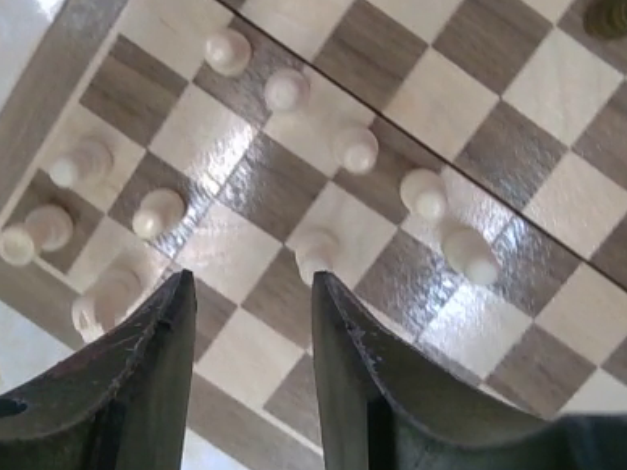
The distance from the camera to the spot at pixel column 483, row 249 is two hundred sixteen millimetres.
The spot at pixel column 55, row 205 and the spot at pixel column 291, row 217 sit about ninety millimetres from each other.
Depth-wise, of the spot at pixel column 291, row 217 and the spot at pixel column 122, row 327, the nearer is the spot at pixel column 122, row 327.
The depth at the spot at pixel column 388, row 435 is sixty-seven millimetres.
The distance between the lens and the spot at pixel column 425, row 75 is two hundred twenty-one millimetres.
The depth of the spot at pixel column 622, row 299 is two hundred thirty-nine millimetres.
